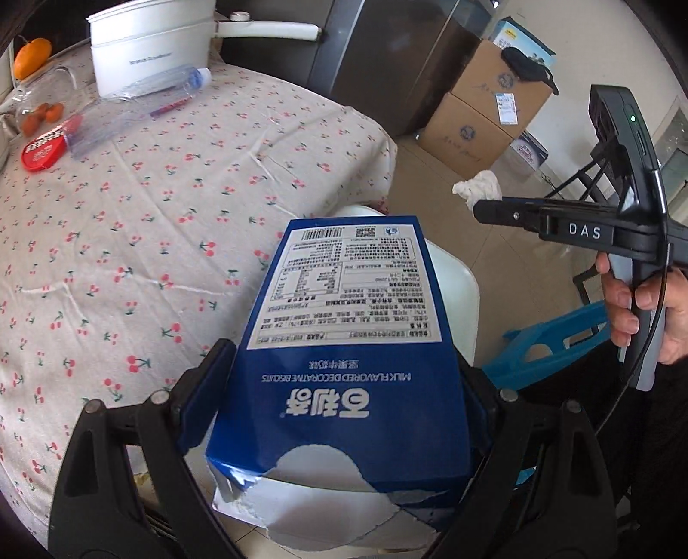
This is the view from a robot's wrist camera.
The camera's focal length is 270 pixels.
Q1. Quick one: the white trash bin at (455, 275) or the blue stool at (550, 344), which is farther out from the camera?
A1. the blue stool

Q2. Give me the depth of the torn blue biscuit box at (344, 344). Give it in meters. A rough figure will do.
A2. around 0.10 meters

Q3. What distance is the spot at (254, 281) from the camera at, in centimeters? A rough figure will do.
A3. around 20 centimeters

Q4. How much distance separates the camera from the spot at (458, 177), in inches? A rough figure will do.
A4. around 40 inches

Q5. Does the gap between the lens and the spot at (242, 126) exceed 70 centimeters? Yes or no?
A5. no

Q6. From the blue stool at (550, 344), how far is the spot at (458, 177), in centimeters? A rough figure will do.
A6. around 78 centimeters

